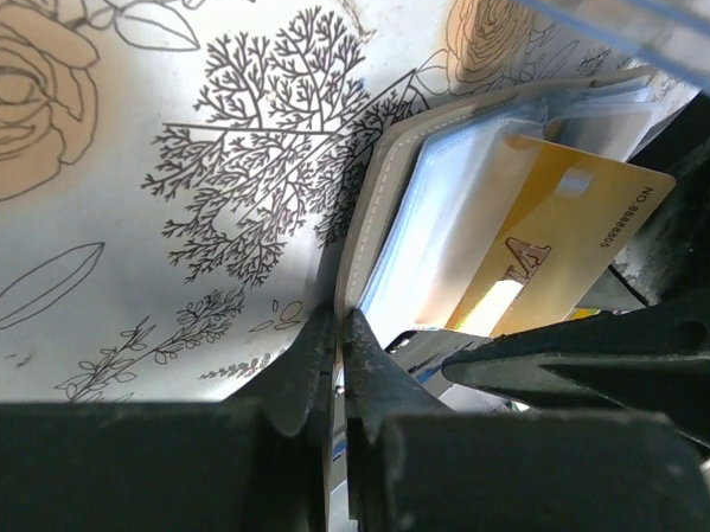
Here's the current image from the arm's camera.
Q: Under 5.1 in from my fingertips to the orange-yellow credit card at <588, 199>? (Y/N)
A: Y
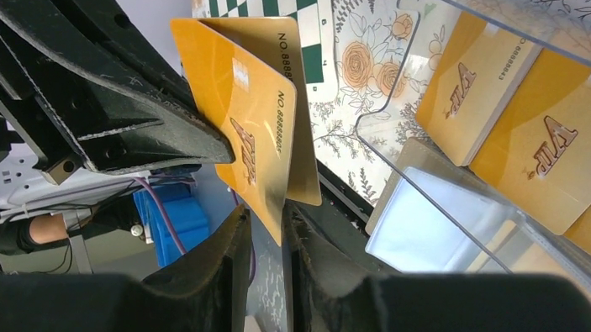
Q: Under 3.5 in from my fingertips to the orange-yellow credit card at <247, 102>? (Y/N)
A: Y
